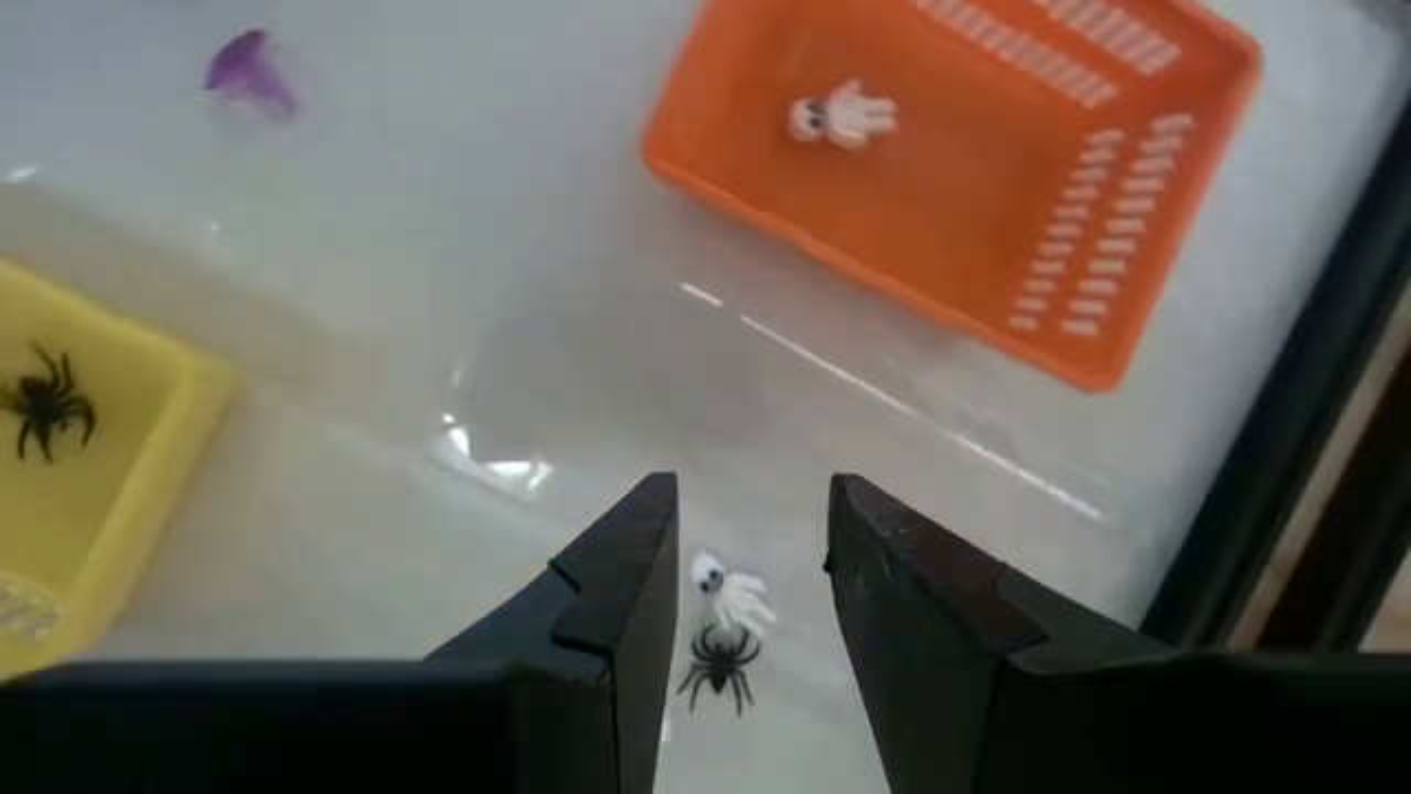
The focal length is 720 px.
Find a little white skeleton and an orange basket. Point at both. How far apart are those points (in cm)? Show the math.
Little white skeleton: pixel (849, 117), depth ≈ 23.6 cm
Orange basket: pixel (1006, 212), depth ≈ 25.6 cm
Gap across the image ≈ 6.6 cm
Depth gap = 25.6 − 23.6 = 2.0 cm
Total distance = √(gap across the image² + depth gap²) = √(6.6² + 2.0²) = 6.9 cm
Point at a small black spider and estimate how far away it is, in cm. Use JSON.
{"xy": [722, 660], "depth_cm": 25.8}
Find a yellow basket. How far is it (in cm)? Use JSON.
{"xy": [84, 503], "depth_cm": 22.1}
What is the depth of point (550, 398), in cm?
24.2
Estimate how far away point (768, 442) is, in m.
0.254
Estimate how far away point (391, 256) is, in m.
0.232
